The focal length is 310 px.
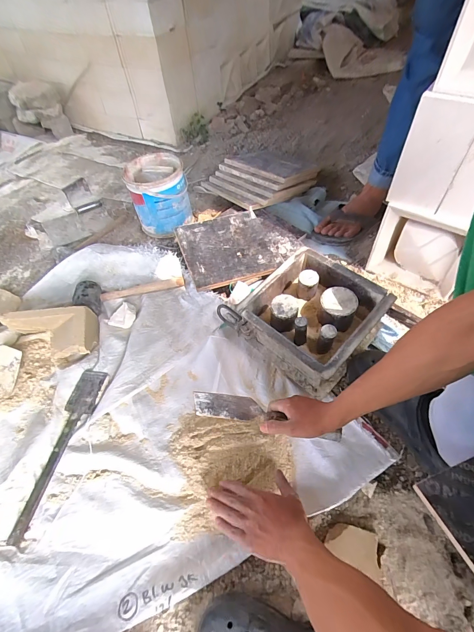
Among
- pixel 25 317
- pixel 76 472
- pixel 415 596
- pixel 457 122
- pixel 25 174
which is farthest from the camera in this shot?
pixel 25 174

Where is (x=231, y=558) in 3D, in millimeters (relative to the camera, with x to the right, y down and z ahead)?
(-8, 371, 467)

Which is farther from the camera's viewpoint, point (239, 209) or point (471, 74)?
point (239, 209)

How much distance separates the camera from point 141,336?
2.395ft

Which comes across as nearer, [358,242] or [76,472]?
[76,472]

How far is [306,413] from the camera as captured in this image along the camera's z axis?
499mm

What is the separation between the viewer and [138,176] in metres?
0.871

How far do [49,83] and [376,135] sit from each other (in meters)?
1.410

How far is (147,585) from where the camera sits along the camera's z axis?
46.3cm

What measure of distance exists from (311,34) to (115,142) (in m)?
1.586

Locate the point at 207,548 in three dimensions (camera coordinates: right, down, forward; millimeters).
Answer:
(-48, 376, 494)

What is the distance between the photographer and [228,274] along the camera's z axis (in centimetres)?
78.2

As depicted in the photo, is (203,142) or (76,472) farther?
(203,142)

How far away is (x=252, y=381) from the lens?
68.2 cm

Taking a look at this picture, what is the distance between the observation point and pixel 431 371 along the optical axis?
380 millimetres

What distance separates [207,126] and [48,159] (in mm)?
674

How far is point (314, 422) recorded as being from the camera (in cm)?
48.9

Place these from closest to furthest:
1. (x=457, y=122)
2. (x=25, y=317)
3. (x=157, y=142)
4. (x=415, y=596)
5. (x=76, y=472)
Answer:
(x=415, y=596), (x=457, y=122), (x=76, y=472), (x=25, y=317), (x=157, y=142)

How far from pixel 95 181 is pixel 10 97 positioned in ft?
1.597

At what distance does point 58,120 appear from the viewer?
1.297 m

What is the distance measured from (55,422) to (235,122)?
141.9 cm

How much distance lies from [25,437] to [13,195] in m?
0.945

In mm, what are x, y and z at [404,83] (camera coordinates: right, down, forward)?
(379, -525, 691)
